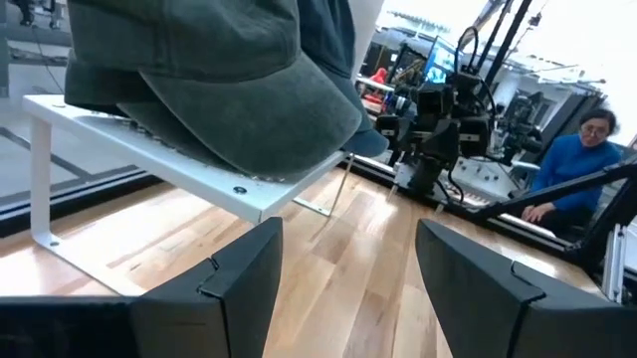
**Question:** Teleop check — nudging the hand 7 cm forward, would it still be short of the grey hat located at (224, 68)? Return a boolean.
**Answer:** true

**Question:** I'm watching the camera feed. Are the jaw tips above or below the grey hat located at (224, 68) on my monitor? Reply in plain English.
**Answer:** The jaw tips appear below the grey hat located at (224, 68) in the frame.

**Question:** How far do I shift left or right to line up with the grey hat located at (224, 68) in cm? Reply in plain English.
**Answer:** The horizontal offset in the image from the tool tip to the grey hat located at (224, 68) is 8.0 cm to the left.

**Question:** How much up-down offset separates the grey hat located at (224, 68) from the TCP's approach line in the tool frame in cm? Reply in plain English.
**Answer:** The up/down move of the end effector in its own frame that lines it up with the grey hat located at (224, 68) is 5.4 cm up.

